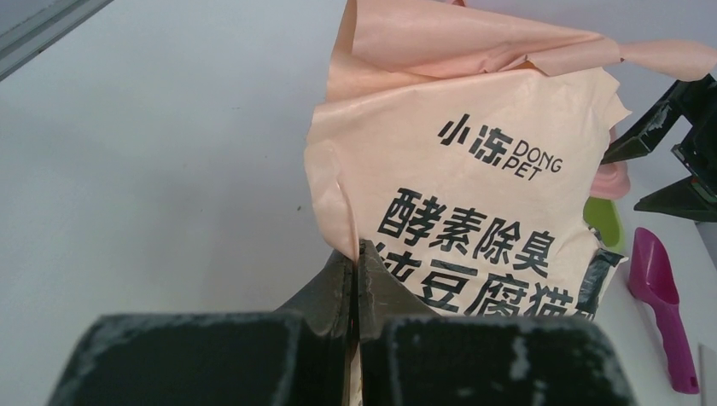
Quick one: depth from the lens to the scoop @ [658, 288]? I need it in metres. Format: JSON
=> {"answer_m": 0.539}
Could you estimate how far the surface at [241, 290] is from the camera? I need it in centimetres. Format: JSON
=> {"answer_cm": 29.8}
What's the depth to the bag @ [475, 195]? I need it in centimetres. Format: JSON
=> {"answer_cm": 15.3}
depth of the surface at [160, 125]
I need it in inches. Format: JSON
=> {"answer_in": 13.3}
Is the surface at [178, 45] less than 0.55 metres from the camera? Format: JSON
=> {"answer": true}
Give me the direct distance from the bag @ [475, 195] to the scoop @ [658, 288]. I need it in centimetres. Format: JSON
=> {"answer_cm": 57.1}
